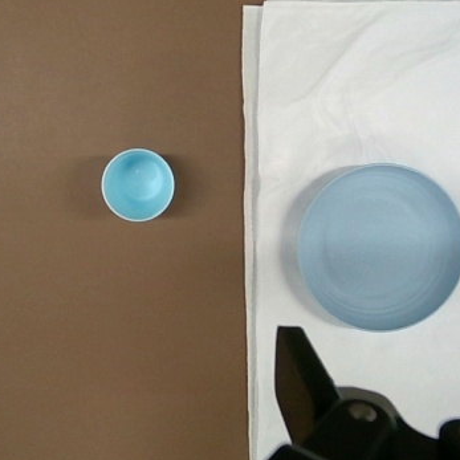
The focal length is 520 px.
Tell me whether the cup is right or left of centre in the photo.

left

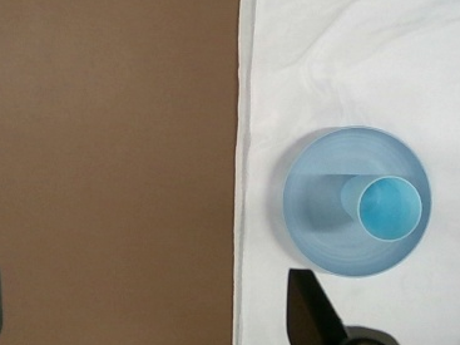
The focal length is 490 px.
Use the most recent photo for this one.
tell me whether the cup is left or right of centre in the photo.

right

